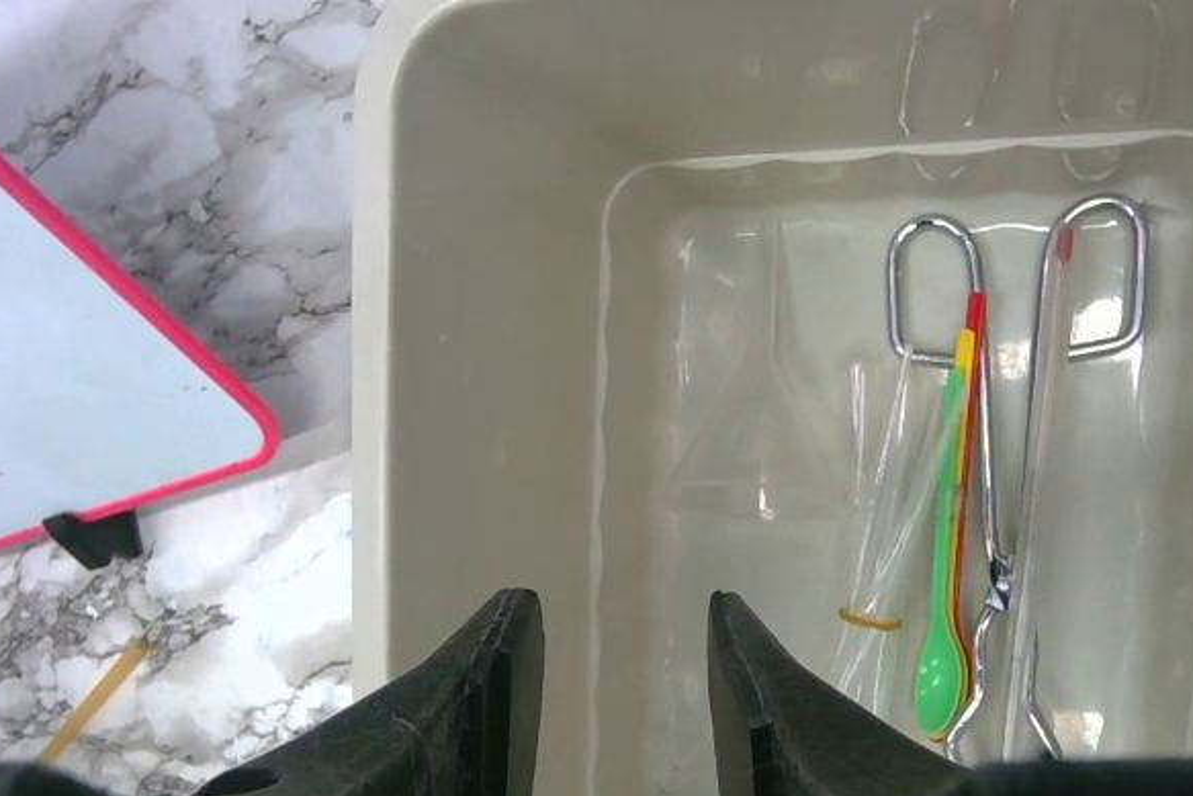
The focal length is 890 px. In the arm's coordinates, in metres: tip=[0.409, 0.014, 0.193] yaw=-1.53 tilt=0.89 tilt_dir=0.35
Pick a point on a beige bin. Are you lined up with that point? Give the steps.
Beige bin: pixel (651, 164)
Where the gripper would land if lowered straight down: (815, 532)
Offset right in the image ≈ -0.041 m
Offset up in the image ≈ 0.117 m
Image right, in the arm's axes = (cos(yaw), sin(yaw)) = (cos(-1.53), sin(-1.53)) = (0.041, -0.999)
Image up, in the arm's axes = (-sin(yaw), cos(yaw)) = (0.999, 0.041)
Move = offset right · image right + offset up · image up = -0.041 · (0.041, -0.999) + 0.117 · (0.999, 0.041) = (0.115, 0.046) m
New position = tip + move = (0.409, 0.014) + (0.115, 0.046) = (0.524, 0.060) m
Length of the move = √(0.115² + 0.046²) = 0.124 m
Lined up (within 0.02 m)? 0.124 ≥ 0.02, so no
